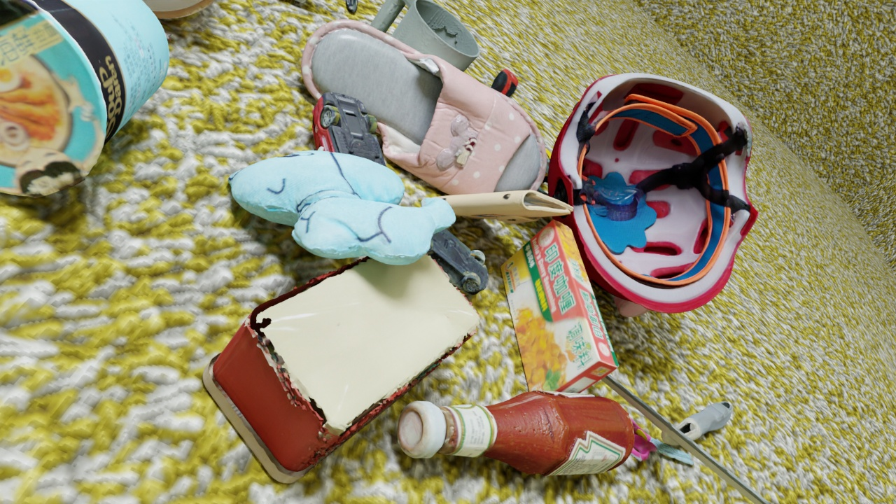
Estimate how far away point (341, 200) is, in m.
0.416
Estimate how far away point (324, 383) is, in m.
0.359
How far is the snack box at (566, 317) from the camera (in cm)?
56.7
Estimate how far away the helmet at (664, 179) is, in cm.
67.5
